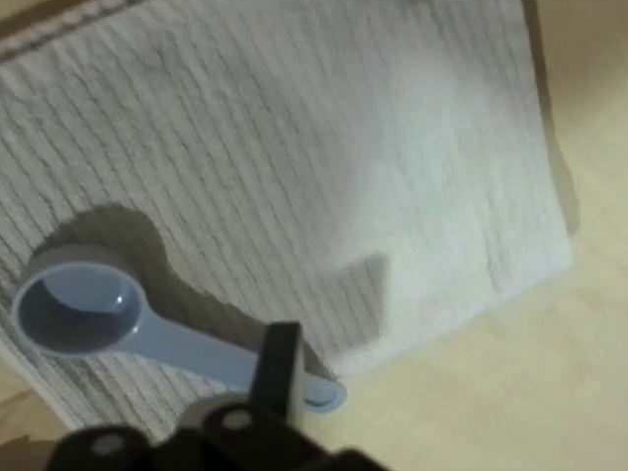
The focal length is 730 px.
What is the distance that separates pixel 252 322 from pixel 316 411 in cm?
6.2

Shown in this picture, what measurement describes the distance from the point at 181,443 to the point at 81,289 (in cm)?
15.3

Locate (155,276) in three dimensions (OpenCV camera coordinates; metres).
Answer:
(-0.057, 0.015, 0.266)

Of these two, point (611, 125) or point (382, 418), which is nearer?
point (611, 125)

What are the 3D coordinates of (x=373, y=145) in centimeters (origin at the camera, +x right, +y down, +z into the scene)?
(2.1, -3.2, 26.0)

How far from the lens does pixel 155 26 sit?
0.727 ft

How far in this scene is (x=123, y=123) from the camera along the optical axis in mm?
236

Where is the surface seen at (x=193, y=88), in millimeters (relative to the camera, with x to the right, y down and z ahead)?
(-38, -46, 237)

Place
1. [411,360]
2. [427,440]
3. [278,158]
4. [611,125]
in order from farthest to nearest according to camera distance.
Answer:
[427,440]
[411,360]
[611,125]
[278,158]

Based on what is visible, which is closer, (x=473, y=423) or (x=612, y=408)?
(x=473, y=423)

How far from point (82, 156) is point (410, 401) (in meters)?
0.203

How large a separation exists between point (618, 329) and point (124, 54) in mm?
284

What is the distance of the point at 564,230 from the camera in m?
0.298

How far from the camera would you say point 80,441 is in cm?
10.8

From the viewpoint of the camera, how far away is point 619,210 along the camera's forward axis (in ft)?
1.083

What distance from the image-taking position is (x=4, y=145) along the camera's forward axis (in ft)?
0.746

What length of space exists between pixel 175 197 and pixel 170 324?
0.046m

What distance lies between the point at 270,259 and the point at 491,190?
0.294ft

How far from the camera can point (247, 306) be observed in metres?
0.284

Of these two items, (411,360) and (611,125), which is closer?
(611,125)

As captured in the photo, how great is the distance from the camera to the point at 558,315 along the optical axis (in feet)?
1.169

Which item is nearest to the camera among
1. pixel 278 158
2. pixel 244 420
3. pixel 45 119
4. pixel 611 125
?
pixel 244 420

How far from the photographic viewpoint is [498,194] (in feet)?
0.925
